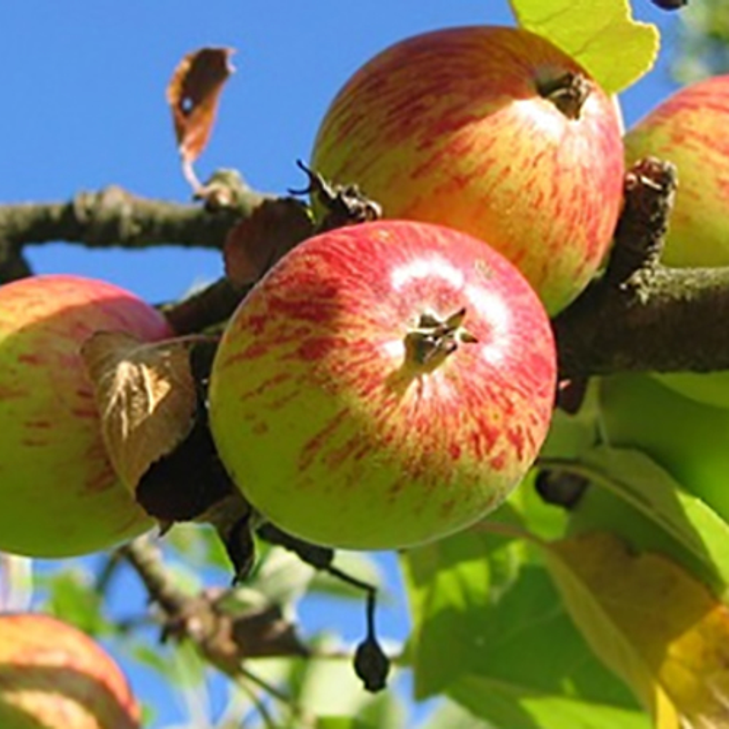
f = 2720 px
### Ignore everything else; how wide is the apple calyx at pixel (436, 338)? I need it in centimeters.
1.0

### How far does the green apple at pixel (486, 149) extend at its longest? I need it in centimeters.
6.6

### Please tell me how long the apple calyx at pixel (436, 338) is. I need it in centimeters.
1.4

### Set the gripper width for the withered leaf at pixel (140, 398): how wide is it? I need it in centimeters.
2.1

